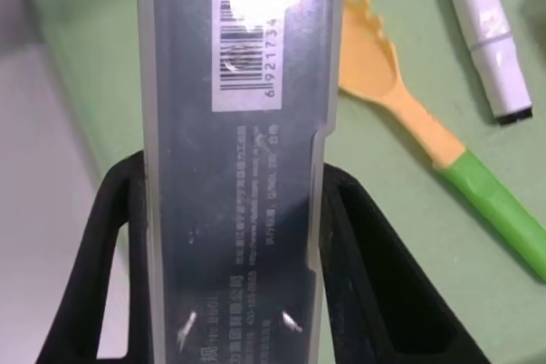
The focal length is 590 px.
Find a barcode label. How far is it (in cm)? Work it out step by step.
Position in the image: (246, 35)
Edges: (212, 32), (283, 32)
Size in pixels = 283 - 212 = 71 px
True size ≈ 1.5 cm
Distance from the camera = focal length · true size / size in pixels = 590 · 1.5 / 71 = 12.5 cm
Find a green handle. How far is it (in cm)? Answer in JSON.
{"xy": [467, 174], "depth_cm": 24.7}
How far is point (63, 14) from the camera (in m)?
0.269
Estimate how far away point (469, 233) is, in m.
0.260
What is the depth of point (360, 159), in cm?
26.2
